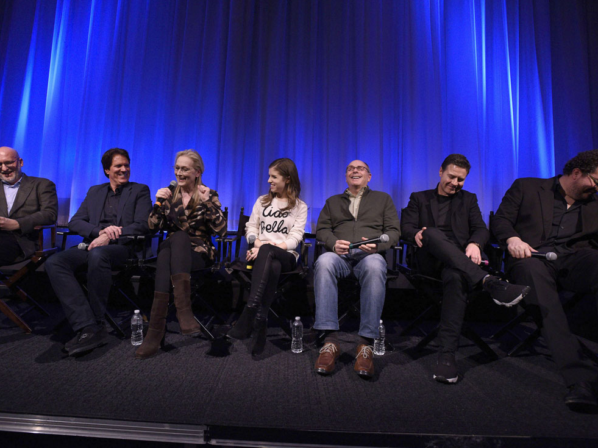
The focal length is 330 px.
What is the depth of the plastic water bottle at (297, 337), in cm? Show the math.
Endpoints: (296, 316), (296, 353)
Physical size ≈ 27.7 cm
Apparent size = 353 − 316 = 37 px
Depth = focal length × physical size ÷ apparent size = 330 × 27.7 ÷ 37 = 247.1 cm
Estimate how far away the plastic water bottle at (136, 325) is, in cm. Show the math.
Endpoints: (137, 309), (136, 346)
Physical size ≈ 29.3 cm
Apparent size = √((137 − 136)² + (346 − 309)²) = 37 px
Depth = focal length × physical size ÷ apparent size = 330 × 29.3 ÷ 37 = 261.3 cm
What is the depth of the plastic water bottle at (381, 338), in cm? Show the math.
Endpoints: (380, 319), (380, 356)
Physical size ≈ 27.6 cm
Apparent size = 356 − 319 = 37 px
Depth = focal length × physical size ÷ apparent size = 330 × 27.6 ÷ 37 = 246.2 cm
